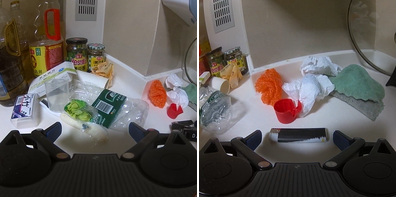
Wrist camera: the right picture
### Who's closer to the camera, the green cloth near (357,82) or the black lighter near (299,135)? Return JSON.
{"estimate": "black lighter"}

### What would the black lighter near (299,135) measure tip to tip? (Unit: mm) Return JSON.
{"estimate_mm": 81}

